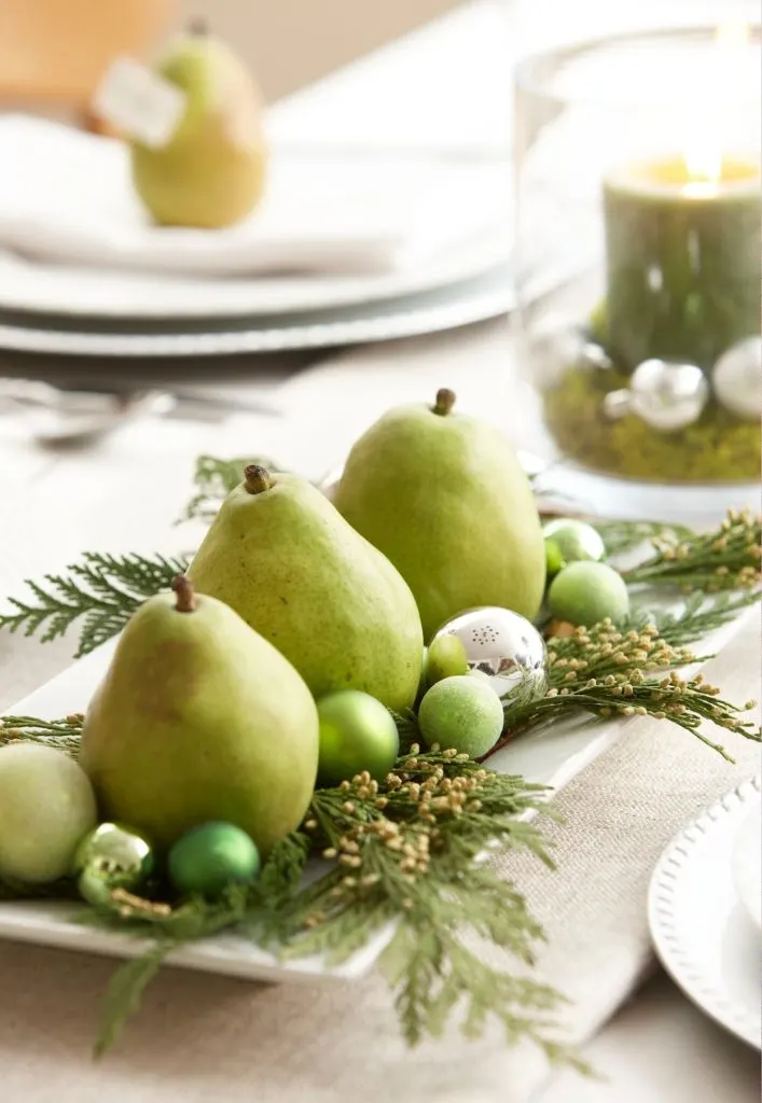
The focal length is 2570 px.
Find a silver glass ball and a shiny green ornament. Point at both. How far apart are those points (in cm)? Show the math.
Silver glass ball: pixel (501, 650), depth: about 86.4 cm
Shiny green ornament: pixel (355, 737), depth: about 80.2 cm
Difference across the image: about 5.5 cm
Depth difference = 86.4 - 80.2 = 6.2 cm
Straight-line distance = sqrt(difference across the image^2 + depth difference^2) = sqrt(5.5^2 + 6.2^2) = 8.3 cm
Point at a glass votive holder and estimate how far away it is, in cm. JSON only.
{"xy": [645, 255], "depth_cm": 109.3}
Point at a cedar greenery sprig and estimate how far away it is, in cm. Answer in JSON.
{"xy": [627, 685], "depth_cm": 86.0}
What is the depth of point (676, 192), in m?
1.086
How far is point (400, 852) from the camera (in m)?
0.770
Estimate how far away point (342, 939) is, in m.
0.736
